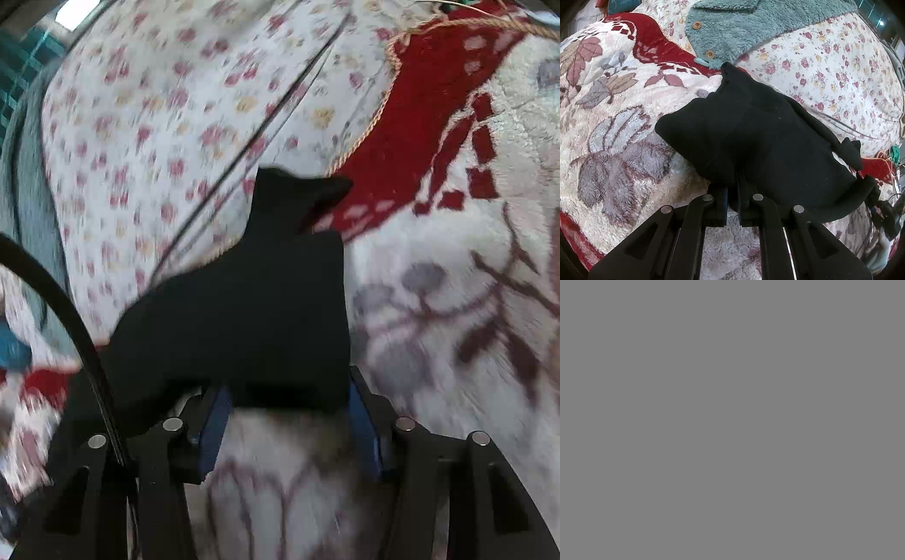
Operator: Point (x=785, y=36) is how far from the camera? No need to be exact. Don't use digits.
Robot: twenty-seven centimetres
Operator: Point (x=696, y=156) is how far from the camera? No need to be exact. Don't use digits.
Robot: ten centimetres
Operator: Point (x=832, y=122) is how far from the camera? No need to be exact. Don't use digits.
Robot: thirty-three centimetres
